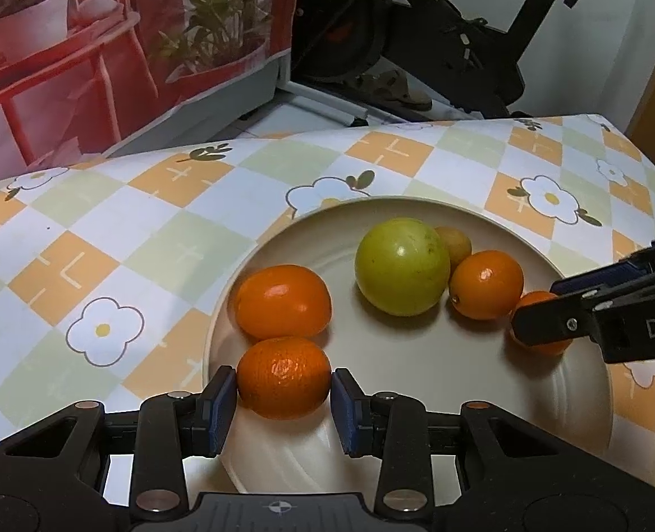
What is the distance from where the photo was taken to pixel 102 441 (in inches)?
3.30

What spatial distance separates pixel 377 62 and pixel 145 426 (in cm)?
134.4

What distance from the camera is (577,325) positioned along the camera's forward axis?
146 mm

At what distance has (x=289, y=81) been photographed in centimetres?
117.8

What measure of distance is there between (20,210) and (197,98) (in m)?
0.746

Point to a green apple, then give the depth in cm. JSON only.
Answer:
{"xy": [402, 266], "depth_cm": 18.8}

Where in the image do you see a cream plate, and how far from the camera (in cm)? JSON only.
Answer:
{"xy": [571, 404], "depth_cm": 18.0}

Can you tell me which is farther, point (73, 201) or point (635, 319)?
point (73, 201)

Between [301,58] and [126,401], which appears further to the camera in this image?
[301,58]

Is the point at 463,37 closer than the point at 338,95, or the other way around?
the point at 463,37

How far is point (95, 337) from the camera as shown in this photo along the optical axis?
7.44 inches

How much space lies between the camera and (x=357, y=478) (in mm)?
158

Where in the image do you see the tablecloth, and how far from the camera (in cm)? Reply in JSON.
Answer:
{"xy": [9, 264], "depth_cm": 21.1}

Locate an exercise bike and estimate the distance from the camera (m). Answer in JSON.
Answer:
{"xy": [453, 15], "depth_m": 0.805}

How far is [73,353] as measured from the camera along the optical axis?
18.1cm

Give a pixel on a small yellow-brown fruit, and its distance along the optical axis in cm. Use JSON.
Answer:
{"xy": [457, 242], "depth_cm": 21.7}

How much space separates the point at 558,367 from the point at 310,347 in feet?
0.460

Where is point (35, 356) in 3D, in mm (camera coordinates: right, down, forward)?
(-151, 47, 176)

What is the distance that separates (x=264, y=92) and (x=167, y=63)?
42.8cm

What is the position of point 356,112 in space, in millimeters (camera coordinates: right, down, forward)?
(87, -429, 1119)

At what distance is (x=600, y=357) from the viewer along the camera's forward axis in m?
0.181

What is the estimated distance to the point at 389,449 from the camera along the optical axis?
0.260ft

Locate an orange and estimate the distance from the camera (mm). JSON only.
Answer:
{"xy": [284, 376], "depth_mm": 143}
